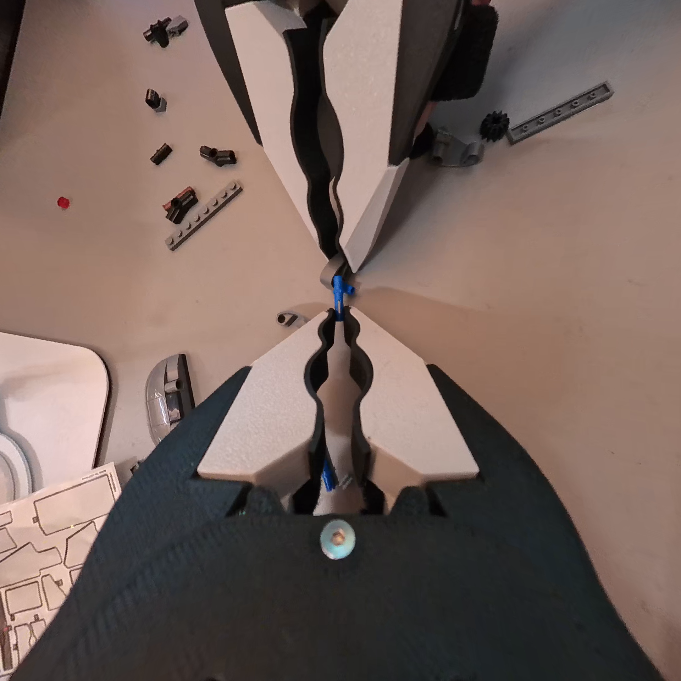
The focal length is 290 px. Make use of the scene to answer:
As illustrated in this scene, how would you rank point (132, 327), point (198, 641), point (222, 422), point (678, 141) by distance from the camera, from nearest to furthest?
point (198, 641) < point (222, 422) < point (678, 141) < point (132, 327)

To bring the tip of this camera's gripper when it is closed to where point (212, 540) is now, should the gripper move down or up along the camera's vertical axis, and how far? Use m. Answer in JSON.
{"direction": "down", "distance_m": 0.050}

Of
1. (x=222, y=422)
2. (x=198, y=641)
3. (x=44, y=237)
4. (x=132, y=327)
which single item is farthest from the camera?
(x=44, y=237)

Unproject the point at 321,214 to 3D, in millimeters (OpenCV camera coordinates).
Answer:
(-9, -61, 139)

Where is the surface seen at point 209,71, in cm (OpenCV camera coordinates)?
(-9.3, -19.1, 20.3)

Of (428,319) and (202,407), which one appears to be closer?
(202,407)

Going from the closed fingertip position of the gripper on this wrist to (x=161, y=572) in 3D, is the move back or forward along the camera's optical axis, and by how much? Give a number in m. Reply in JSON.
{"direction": "back", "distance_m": 0.106}

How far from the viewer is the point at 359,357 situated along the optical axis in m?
0.101

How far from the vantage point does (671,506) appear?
12.3cm

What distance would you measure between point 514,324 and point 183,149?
0.243m

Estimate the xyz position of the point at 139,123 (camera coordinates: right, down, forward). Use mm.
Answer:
(-150, -162, 213)

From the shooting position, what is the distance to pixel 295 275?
0.174 m

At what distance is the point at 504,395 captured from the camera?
0.142 m

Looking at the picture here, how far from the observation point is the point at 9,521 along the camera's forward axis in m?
0.190

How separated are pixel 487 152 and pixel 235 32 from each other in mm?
128

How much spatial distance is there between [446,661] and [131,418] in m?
0.219

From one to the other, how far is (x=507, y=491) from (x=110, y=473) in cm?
22.5

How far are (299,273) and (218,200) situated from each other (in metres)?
0.077

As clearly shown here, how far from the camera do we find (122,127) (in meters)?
0.217

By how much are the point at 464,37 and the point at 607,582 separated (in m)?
0.219

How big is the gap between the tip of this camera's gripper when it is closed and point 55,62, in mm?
337

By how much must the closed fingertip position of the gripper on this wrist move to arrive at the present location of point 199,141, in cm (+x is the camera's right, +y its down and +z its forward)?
(-9.8, -12.3, 4.8)

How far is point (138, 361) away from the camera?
0.640 ft

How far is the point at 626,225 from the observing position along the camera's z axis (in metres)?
0.136

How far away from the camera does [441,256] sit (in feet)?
0.510

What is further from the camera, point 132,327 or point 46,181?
point 46,181
